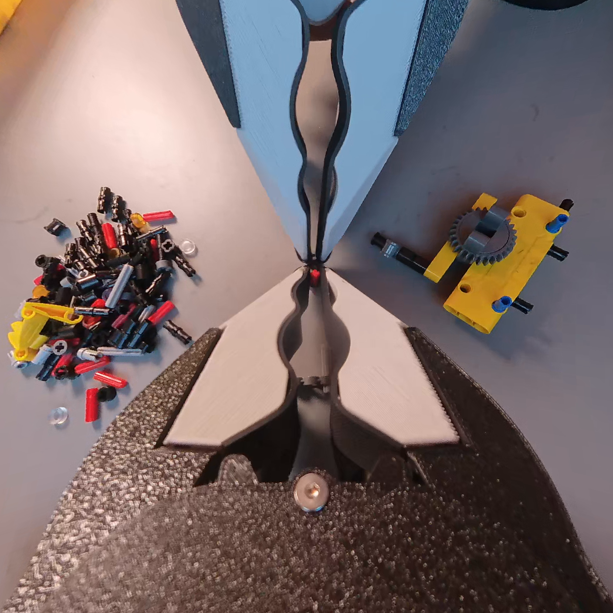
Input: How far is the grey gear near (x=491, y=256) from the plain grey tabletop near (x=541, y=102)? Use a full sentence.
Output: The distance from the grey gear near (x=491, y=256) to the plain grey tabletop near (x=541, y=102) is 0.118 meters.
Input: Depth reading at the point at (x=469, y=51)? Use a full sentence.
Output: The point at (x=469, y=51) is at a depth of 0.180 meters.
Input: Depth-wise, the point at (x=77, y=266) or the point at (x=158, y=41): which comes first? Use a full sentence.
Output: Of the point at (x=77, y=266) and the point at (x=158, y=41), the lower depth value goes to the point at (x=77, y=266).
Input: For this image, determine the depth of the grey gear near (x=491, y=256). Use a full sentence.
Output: Seen from the camera, the grey gear near (x=491, y=256) lies at a depth of 0.131 meters.
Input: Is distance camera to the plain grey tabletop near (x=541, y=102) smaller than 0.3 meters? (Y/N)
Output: Y.
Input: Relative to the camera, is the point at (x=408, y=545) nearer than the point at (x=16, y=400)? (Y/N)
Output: Y.
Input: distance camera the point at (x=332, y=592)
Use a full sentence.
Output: Measured from the camera, the point at (x=332, y=592) is 0.041 meters away.
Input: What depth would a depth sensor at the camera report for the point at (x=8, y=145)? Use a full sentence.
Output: From where the picture was taken, the point at (x=8, y=145) is about 0.199 meters away.
